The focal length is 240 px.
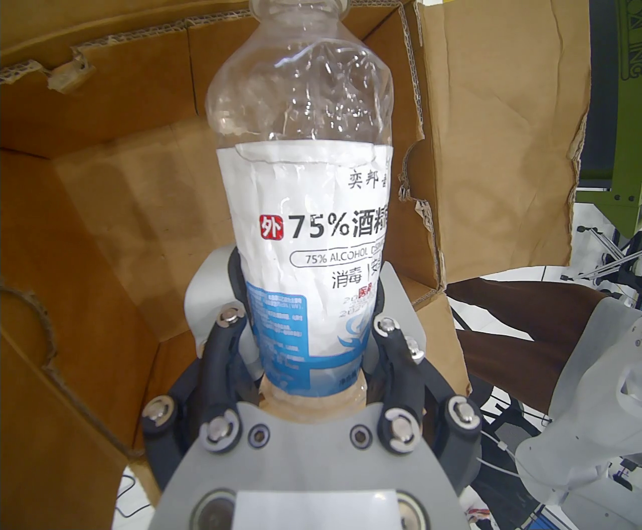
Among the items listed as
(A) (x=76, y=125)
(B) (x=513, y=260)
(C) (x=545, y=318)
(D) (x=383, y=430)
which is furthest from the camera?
(C) (x=545, y=318)

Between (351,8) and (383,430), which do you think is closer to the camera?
(383,430)

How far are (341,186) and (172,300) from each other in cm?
28.8

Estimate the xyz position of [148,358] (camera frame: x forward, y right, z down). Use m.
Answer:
(0.240, -0.170, 0.094)

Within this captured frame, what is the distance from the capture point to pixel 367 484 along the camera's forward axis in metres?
0.05

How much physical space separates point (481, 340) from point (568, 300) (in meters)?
0.27

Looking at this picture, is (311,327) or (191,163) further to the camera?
(191,163)

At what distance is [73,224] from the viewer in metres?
0.21

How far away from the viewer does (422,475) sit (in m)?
0.05

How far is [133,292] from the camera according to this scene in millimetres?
267

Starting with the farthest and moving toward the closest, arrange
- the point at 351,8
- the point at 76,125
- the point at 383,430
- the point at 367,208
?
1. the point at 76,125
2. the point at 351,8
3. the point at 367,208
4. the point at 383,430

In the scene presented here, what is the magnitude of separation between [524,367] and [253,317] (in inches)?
33.40

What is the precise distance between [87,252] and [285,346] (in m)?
0.24

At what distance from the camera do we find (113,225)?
0.25 m

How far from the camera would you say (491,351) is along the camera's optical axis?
724 mm

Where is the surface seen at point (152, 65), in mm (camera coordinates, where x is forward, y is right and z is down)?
(136, -98, -123)

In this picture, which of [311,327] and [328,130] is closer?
[328,130]

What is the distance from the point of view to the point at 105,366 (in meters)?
0.17

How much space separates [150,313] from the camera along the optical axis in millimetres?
278

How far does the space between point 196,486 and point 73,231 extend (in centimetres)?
26.2

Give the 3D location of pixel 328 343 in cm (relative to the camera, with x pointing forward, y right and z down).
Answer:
(9.1, 0.6, 2.9)

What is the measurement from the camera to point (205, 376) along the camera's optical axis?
70mm

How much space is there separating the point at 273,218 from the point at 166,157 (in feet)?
0.82
